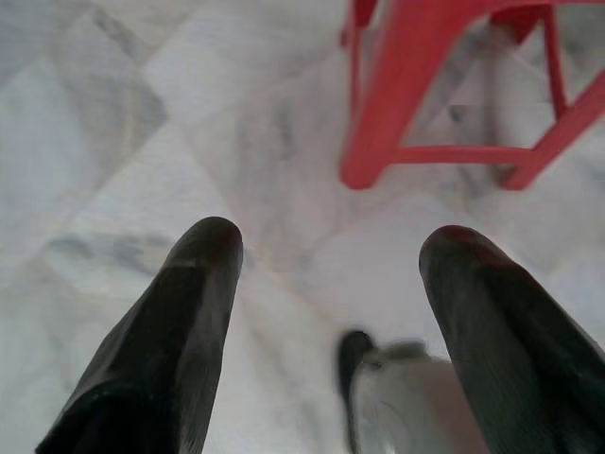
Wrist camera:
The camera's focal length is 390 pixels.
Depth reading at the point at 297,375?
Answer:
628 mm.
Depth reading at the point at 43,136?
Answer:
805 mm.
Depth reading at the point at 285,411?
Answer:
619 mm.
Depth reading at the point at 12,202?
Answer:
771 mm.
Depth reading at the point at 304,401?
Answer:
620 mm.
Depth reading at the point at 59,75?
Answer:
827 mm.
